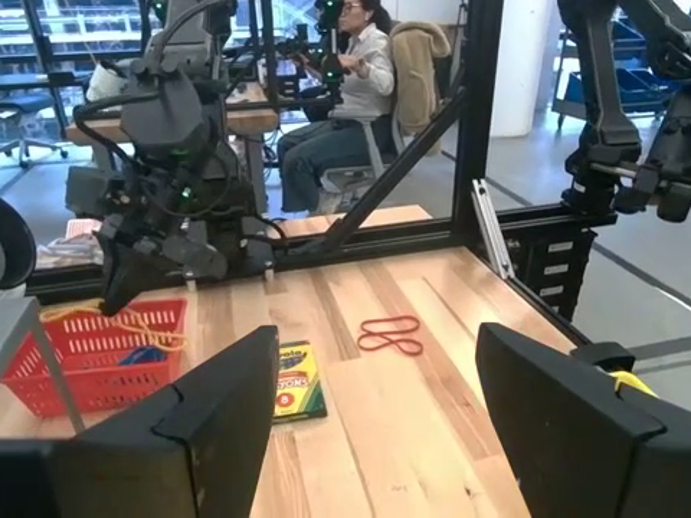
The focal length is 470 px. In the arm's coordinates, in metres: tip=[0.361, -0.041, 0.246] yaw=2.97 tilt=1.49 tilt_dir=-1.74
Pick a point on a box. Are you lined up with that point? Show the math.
Box: pixel (301, 400)
Going straight down, the gripper lands: below the image
Offset right in the image ≈ -0.060 m
Offset up in the image ≈ 0.250 m
Image right, in the arm's axes = (cos(yaw), sin(yaw)) = (cos(2.97), sin(2.97)) = (-0.985, 0.171)
Image up, in the arm's axes = (-sin(yaw), cos(yaw)) = (-0.171, -0.985)
Move = offset right · image right + offset up · image up = -0.060 · (-0.985, 0.171) + 0.250 · (-0.171, -0.985) = (0.016, -0.257) m
Goal = tip + move = (0.361, -0.041) + (0.016, -0.257) = (0.377, -0.298) m
Length of the move = √(0.016² + (-0.257)²) = 0.257 m
Lined up (within 0.02 m)? 0.257 ≥ 0.02, so no
